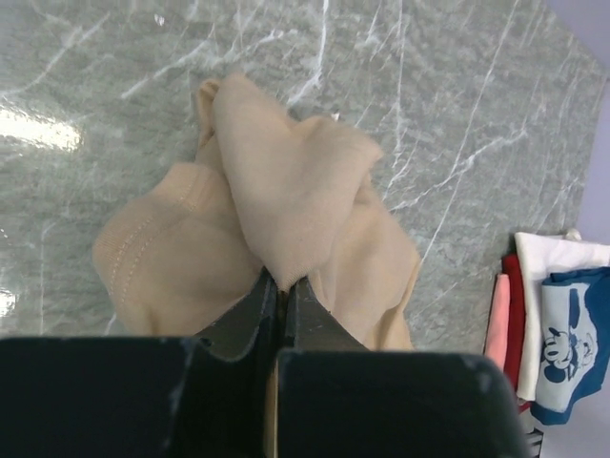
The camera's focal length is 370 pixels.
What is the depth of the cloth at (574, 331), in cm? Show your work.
Physical span ~ 22.4 cm
Edge pixels: (567, 421), (580, 270)
Span in pixels = sqrt((580 - 567)**2 + (421 - 270)**2) = 152 px
Depth = focal length * physical span / span in pixels = 370 * 22.4 / 152 = 54.5 cm
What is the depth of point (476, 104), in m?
0.50
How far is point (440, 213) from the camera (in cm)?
48.3
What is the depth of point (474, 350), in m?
0.56
